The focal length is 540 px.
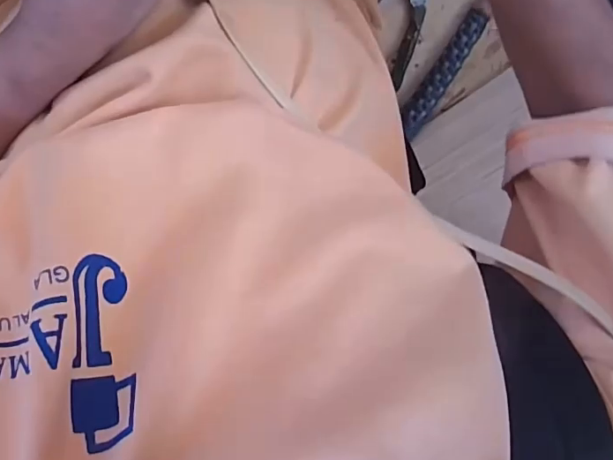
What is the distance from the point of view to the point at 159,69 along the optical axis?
0.207 m

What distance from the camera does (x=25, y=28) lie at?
18.5cm

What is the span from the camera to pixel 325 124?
0.253 m

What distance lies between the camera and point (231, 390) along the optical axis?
0.167 meters

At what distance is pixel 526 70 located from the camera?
29.8cm

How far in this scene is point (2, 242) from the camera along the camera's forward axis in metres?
0.177

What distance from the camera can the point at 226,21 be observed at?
0.231 metres
